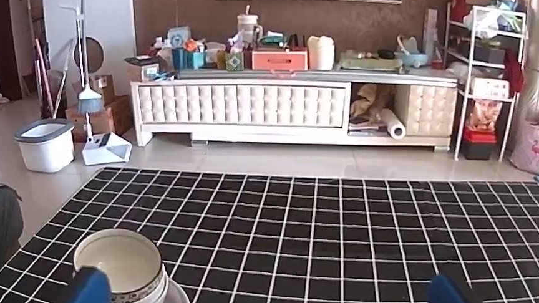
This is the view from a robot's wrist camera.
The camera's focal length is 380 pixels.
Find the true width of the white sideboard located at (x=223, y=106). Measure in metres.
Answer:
Approximately 0.366 m.
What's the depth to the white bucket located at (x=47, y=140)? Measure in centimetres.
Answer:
About 165.6 cm.
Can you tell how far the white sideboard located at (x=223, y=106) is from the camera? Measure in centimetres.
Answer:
The depth is 192.7 cm.
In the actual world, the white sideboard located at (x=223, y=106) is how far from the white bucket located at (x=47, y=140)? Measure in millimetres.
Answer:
It's about 920 mm.
